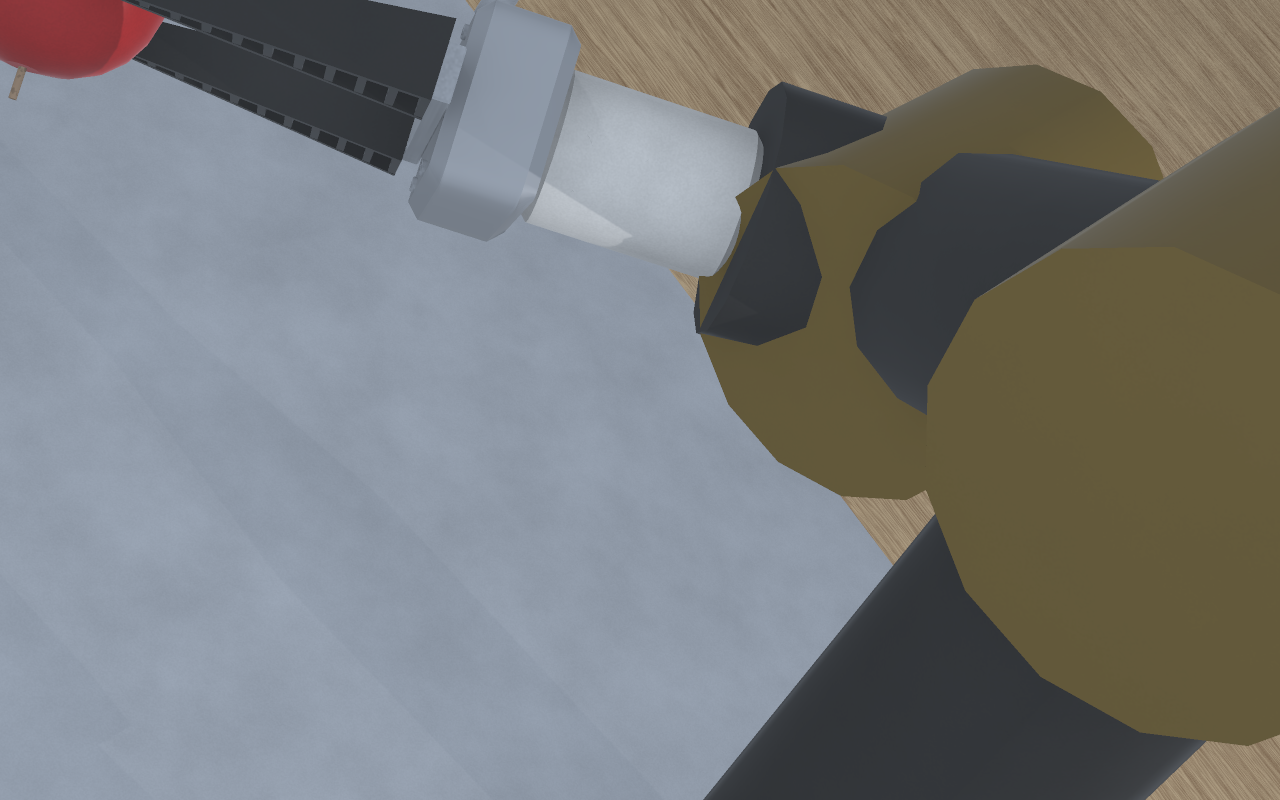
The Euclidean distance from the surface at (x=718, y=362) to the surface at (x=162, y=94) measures 44.2cm.
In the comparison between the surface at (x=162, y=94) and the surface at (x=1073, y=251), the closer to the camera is the surface at (x=1073, y=251).
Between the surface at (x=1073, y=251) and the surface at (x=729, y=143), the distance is 27.8cm.
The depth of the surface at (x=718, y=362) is 76.1cm.
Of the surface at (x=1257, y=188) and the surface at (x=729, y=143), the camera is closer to the surface at (x=1257, y=188).
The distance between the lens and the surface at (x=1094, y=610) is 49.9cm.
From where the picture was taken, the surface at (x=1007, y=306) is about 48.5cm away.
